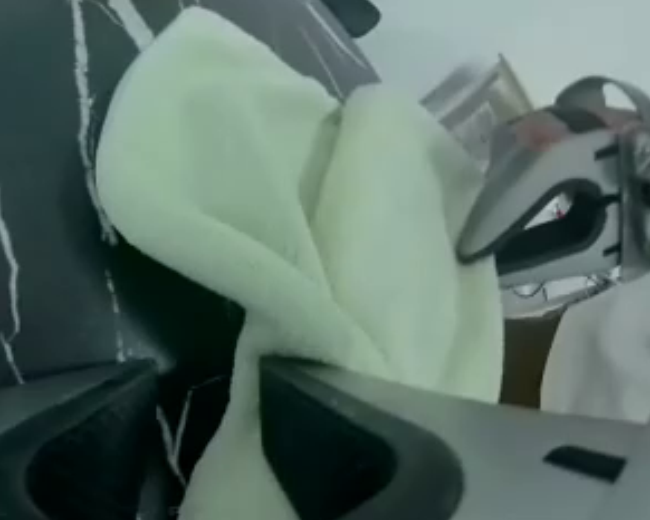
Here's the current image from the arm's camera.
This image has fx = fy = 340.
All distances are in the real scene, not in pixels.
The distance of the point at [385, 36] from the point at [21, 376] is about 2095 mm.
The distance of the point at [508, 159] from the point at [30, 61] is about 256 mm.
The distance of the point at [179, 447] from the point at [485, 186] is about 208 mm.
Relative to the camera, the point at [508, 159] sits at a depth of 198 mm.
The depth of the point at [179, 447] is 111 mm.
In camera coordinates, the point at [485, 186] has a depth of 207 mm.
The z-distance from the camera to the point at [10, 338] is 72 mm.
